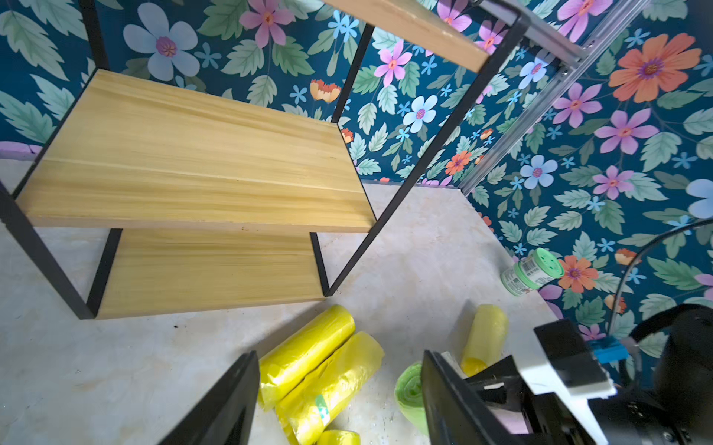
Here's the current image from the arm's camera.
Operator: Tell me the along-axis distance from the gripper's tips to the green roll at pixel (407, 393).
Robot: 3.1 inches
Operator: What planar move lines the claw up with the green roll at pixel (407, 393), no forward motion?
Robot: right 2.3 inches, down 5.9 inches
